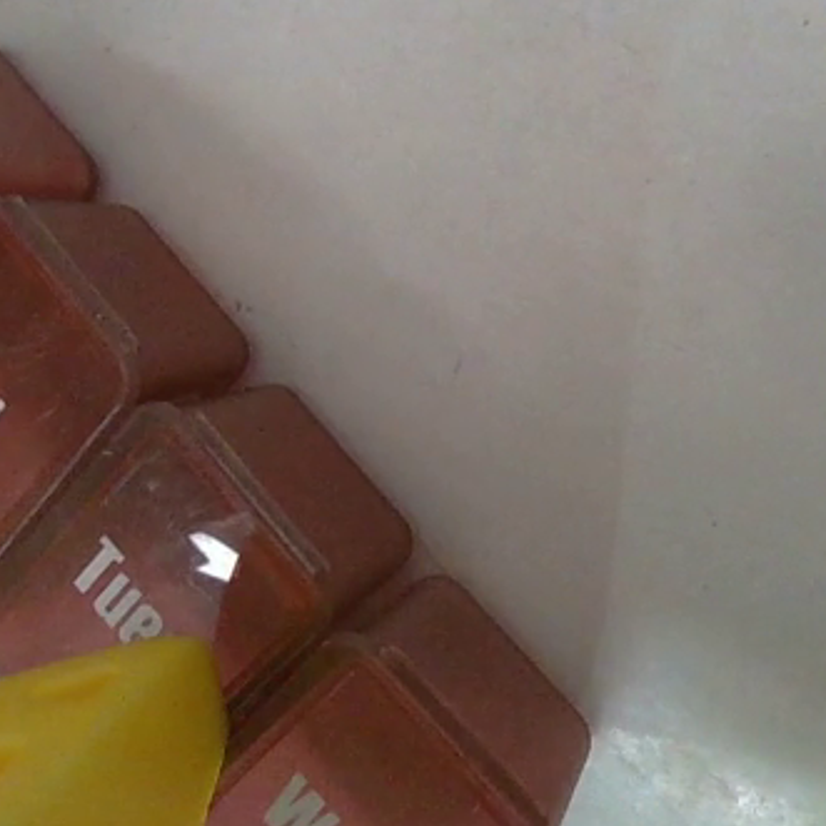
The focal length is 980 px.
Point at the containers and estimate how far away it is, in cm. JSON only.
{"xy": [163, 490], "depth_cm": 9.3}
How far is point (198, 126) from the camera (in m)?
0.113
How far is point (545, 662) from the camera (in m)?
0.107
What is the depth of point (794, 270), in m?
0.095
